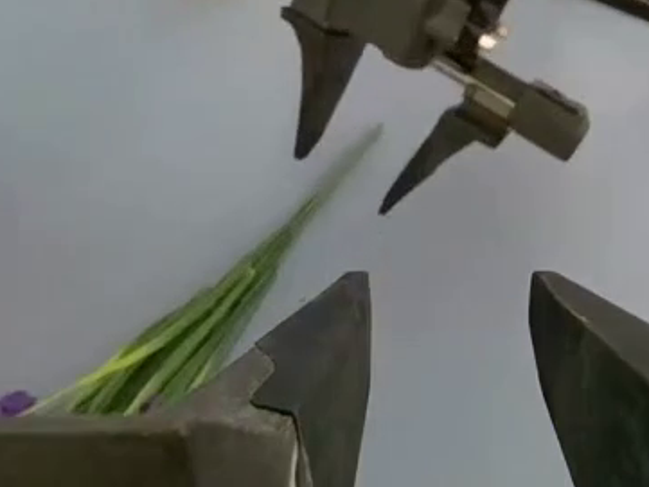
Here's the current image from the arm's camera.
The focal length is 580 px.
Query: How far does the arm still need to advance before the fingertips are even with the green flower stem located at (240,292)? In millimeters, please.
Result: About 176 mm
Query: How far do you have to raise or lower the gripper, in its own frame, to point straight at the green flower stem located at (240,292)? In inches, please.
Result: 3.8 in down
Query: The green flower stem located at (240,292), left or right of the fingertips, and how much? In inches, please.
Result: 3.7 in to the left
